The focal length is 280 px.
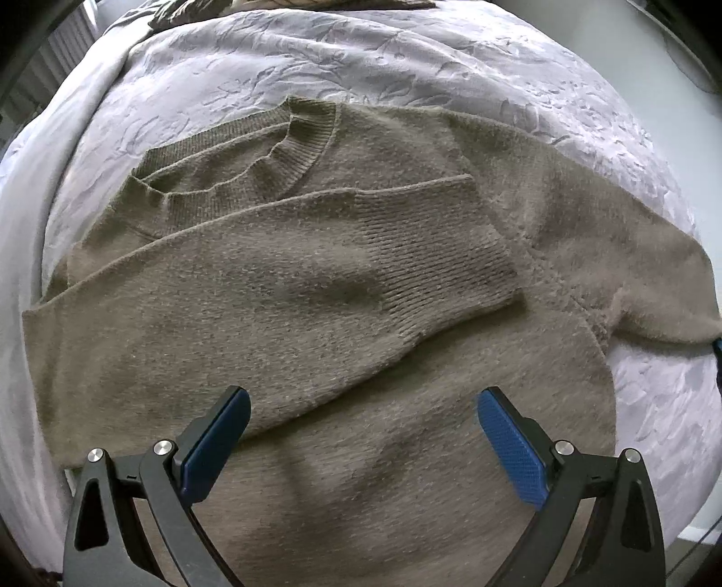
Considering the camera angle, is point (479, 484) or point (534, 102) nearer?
point (479, 484)

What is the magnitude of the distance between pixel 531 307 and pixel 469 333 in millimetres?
46

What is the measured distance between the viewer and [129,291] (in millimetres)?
134

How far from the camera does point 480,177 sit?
0.558ft

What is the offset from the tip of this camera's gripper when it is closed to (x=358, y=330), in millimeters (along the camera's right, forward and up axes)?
(-2, 10, 23)

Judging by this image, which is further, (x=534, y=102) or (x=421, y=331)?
(x=534, y=102)

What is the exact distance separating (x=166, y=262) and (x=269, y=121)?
12.7cm

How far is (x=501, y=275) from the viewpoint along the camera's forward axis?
14.9 cm

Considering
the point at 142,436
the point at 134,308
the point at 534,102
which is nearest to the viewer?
the point at 142,436

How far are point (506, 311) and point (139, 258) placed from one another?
23.6 cm

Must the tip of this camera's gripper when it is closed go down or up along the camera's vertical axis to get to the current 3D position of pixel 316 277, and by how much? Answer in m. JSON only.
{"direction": "up", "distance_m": 0.050}

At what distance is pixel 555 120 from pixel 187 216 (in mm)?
329

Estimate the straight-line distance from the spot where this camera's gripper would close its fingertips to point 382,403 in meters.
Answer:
0.02

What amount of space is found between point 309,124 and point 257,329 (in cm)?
14.3

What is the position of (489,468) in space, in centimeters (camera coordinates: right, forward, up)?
(6.8, 12.0, -8.7)

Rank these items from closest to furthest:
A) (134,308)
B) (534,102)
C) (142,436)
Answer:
(142,436)
(134,308)
(534,102)

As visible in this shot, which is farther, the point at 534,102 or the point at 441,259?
the point at 534,102

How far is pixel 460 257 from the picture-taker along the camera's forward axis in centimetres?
15.0

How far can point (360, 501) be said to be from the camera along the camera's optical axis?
0.12 meters

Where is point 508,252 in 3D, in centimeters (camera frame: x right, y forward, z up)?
(8.9, 15.2, 3.3)

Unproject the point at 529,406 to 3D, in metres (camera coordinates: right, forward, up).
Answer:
(0.093, 0.128, -0.056)

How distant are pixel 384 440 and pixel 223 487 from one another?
0.09 meters

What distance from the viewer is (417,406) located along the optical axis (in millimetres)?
134

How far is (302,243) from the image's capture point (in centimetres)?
14.8

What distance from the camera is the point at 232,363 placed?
5.28 inches

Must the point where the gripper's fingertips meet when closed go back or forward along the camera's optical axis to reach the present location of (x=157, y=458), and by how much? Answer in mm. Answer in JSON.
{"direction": "back", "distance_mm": 75}

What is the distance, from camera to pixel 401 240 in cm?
15.0
